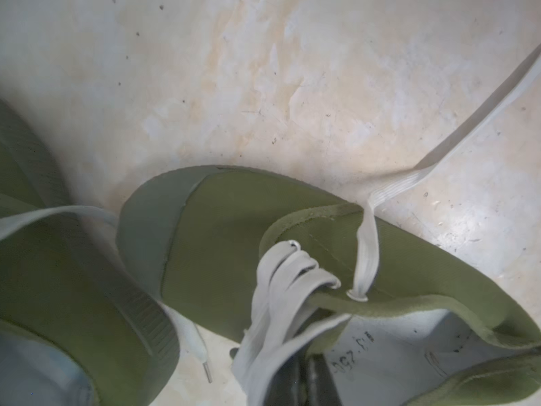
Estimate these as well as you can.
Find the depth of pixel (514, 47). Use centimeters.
13.2 cm from the camera.
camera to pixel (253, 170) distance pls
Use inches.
About 5.8 in from the camera.
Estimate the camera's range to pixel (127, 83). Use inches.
6.7 in.
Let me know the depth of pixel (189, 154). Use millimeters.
170 mm from the camera.
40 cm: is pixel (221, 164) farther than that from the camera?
No.
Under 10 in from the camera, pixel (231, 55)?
Yes.
